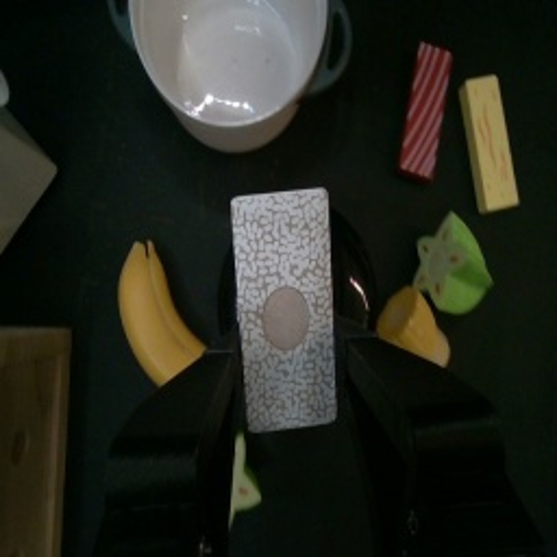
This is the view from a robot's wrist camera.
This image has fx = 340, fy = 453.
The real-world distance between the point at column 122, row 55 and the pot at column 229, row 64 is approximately 3 inches.
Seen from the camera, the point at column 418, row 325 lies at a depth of 9 inches.
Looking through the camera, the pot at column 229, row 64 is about 11 inches away.
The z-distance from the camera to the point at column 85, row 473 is 10 inches.
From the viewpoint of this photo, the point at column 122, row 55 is 11 inches away.
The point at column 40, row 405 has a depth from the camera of 9 inches.
